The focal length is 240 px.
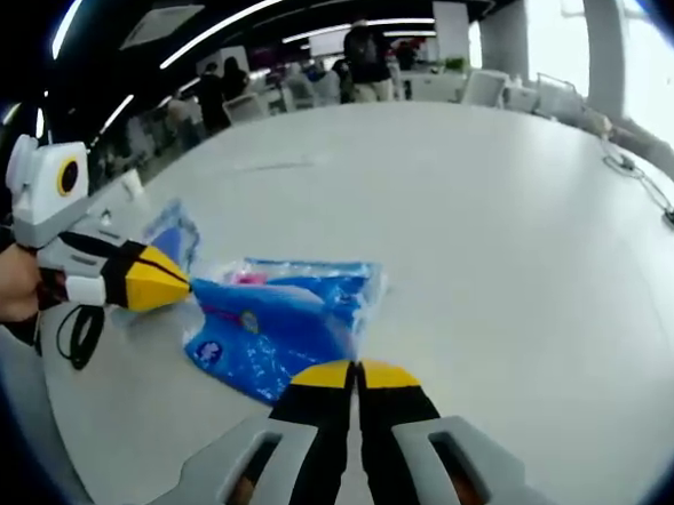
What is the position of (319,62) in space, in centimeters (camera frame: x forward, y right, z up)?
(242.9, -26.9, 247.2)

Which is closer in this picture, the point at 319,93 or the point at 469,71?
the point at 469,71

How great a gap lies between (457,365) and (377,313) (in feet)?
0.207

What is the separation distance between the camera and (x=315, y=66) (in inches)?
93.51

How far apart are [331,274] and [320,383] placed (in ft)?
0.307

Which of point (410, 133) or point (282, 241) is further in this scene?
point (410, 133)

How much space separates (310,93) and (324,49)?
755 mm

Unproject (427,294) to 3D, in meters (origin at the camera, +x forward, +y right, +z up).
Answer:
(0.160, 0.063, -0.029)

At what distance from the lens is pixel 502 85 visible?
3.285ft

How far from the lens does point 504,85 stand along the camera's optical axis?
1.003m

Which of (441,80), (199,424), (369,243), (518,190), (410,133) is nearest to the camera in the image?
(199,424)

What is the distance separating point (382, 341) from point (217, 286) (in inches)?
4.54

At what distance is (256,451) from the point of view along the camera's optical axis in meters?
0.046

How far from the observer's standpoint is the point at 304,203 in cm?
27.9

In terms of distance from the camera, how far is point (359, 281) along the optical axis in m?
0.158

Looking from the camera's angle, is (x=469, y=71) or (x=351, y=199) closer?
(x=351, y=199)

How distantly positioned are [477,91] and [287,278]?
1.542 metres

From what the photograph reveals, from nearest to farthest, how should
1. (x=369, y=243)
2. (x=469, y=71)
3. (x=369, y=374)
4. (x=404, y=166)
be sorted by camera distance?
1. (x=369, y=374)
2. (x=369, y=243)
3. (x=404, y=166)
4. (x=469, y=71)

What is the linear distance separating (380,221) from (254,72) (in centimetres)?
372.6

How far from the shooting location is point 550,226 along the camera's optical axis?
179 mm

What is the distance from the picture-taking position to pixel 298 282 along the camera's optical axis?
6.78 inches

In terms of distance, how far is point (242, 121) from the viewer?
2390 mm

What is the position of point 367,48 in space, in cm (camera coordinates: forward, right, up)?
(174.4, 26.2, 201.7)
